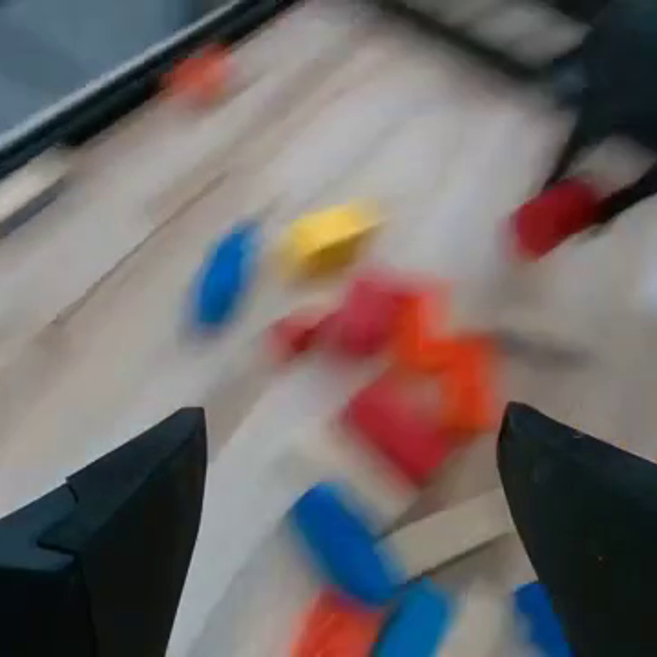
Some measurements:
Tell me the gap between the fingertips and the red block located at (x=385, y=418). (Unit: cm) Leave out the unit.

23.7

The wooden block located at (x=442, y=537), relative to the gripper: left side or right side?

right

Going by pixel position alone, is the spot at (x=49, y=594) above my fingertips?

no

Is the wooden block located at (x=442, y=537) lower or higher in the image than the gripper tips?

lower

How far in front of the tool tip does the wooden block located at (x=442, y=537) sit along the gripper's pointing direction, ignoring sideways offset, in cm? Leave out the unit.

17.0

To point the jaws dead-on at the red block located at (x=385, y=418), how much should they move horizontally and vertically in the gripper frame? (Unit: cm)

right: 4.1, down: 10.7

